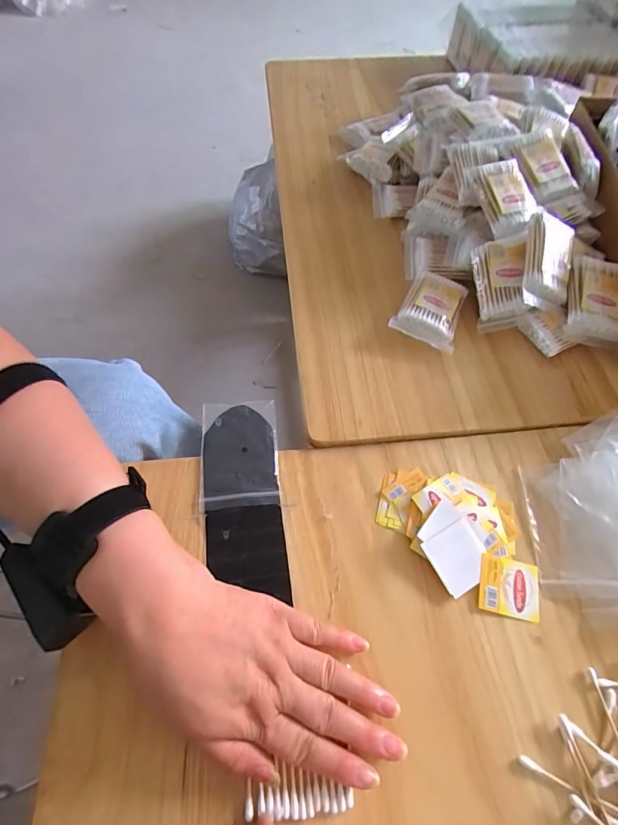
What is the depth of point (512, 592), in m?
0.306
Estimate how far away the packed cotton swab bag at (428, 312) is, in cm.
42.7
